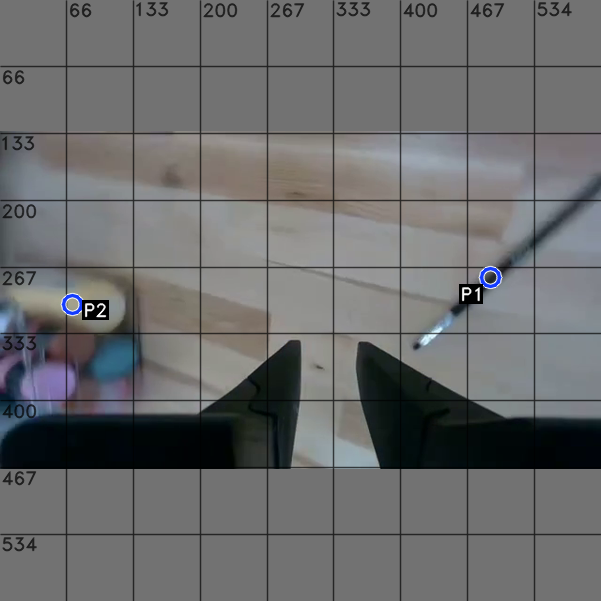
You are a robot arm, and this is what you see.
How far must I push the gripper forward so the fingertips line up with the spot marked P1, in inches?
That'd be 3.4 in.
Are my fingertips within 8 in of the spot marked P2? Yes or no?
No.
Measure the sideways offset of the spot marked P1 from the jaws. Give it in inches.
Approximately 4.3 in to the right.
